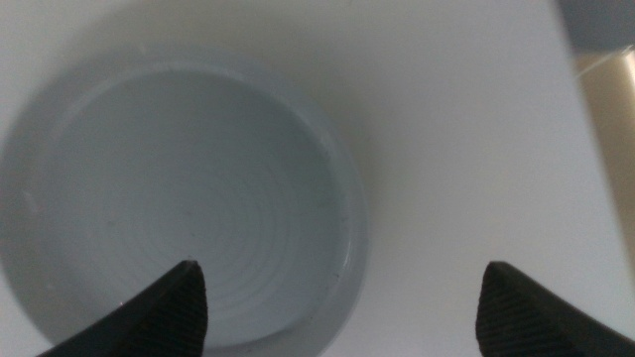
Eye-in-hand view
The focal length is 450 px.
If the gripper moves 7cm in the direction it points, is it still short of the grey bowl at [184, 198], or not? yes
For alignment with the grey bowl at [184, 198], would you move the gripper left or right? left
